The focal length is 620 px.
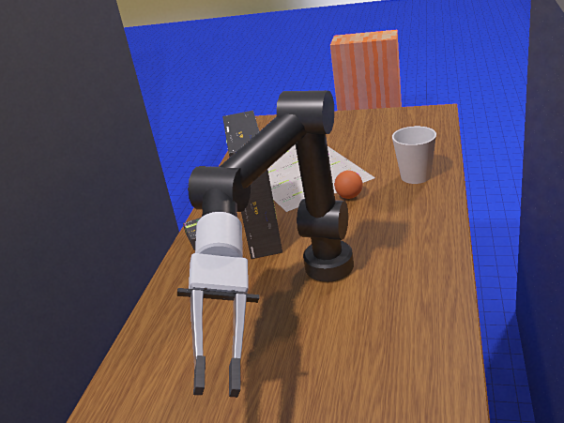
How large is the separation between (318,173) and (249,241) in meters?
0.23

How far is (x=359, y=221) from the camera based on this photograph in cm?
116.8

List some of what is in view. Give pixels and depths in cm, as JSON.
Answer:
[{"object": "cup", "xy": [415, 155], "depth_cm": 121.3}, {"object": "ball", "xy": [348, 184], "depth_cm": 120.9}, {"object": "box", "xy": [261, 192], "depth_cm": 104.9}]

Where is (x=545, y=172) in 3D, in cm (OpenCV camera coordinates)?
(54.6, -8.2, 128.9)

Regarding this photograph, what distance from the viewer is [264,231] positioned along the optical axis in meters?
1.09

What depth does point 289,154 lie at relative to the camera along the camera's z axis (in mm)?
1456

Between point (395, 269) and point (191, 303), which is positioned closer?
point (191, 303)

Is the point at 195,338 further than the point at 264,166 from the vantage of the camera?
No

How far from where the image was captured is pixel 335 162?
54.55 inches

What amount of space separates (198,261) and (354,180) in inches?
20.42

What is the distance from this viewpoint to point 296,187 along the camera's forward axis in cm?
131.7

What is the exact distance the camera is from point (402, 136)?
127.0 centimetres

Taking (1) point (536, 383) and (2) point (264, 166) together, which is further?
(1) point (536, 383)

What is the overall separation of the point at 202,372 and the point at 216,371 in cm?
22.4

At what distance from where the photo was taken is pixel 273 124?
0.88 metres

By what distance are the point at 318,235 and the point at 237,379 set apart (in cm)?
36.2

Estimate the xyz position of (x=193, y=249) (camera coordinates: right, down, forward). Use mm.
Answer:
(-167, 73, 1166)

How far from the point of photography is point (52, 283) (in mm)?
1322
